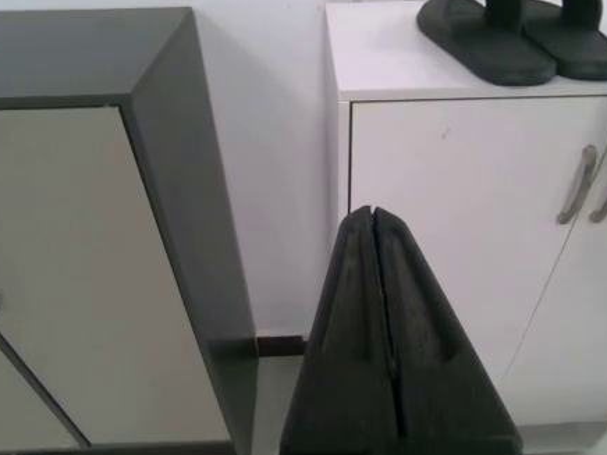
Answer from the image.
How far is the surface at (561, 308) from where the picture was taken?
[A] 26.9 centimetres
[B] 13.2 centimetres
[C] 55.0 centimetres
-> C
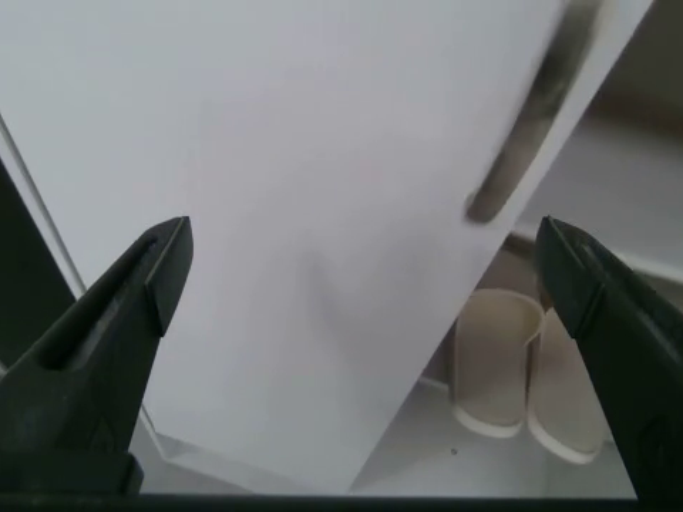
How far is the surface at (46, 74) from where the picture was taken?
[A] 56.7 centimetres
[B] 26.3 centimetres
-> B
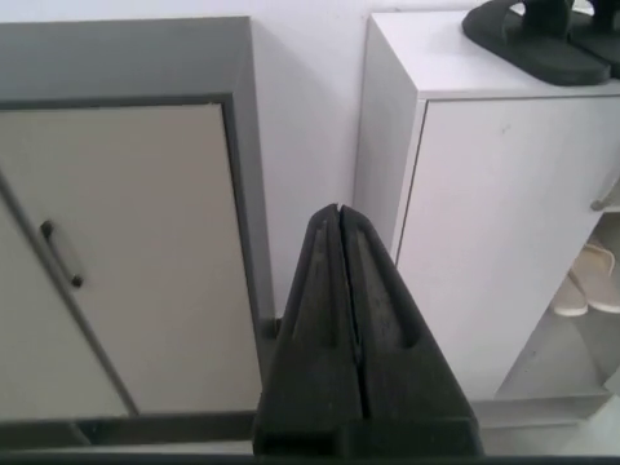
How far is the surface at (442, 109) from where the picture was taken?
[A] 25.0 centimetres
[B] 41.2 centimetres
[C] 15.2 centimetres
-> B
